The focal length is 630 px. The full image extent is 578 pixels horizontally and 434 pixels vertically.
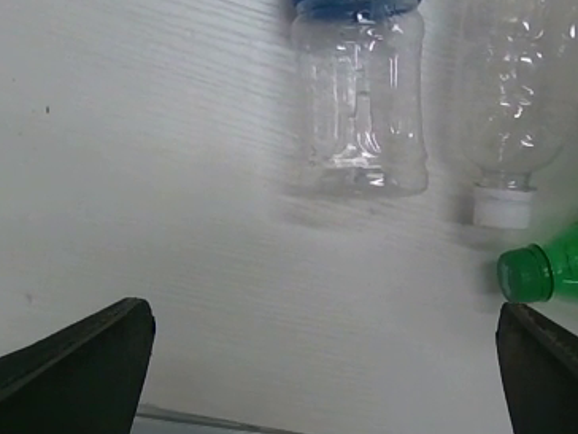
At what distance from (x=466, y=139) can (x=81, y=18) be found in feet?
0.69

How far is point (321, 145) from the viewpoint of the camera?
33.8 cm

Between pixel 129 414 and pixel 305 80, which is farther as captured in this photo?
pixel 305 80

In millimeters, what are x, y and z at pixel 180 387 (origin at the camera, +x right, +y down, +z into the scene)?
(-59, 93, 342)

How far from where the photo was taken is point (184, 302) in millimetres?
339

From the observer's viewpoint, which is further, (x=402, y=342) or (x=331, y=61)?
(x=402, y=342)

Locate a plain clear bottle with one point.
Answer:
(523, 32)

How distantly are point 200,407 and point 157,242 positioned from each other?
3.71 inches

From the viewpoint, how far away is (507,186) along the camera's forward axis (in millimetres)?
314

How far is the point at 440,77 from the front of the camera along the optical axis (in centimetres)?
34.6

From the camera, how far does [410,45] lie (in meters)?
0.31

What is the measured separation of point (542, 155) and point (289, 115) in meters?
0.13

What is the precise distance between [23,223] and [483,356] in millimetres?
265

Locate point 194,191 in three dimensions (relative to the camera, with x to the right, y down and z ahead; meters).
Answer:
(-0.049, -0.013, 0.335)

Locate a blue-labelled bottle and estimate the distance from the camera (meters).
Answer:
(356, 32), 0.311 meters

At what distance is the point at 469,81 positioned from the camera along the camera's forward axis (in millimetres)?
344

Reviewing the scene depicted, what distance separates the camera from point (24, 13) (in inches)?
12.60

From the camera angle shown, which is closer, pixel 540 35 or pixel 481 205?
pixel 481 205

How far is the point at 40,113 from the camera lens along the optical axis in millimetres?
324
